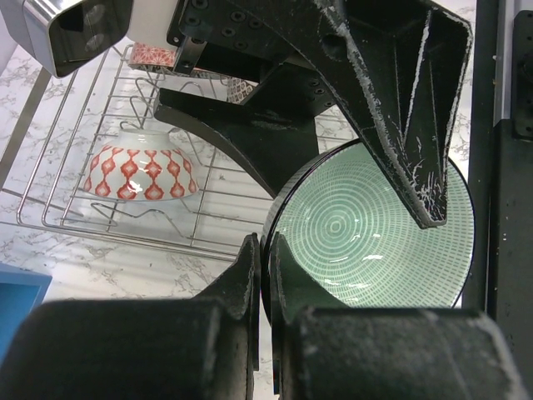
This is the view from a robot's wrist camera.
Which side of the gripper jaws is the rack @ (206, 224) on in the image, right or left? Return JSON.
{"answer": "left"}
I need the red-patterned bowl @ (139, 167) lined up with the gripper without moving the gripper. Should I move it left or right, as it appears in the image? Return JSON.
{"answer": "right"}
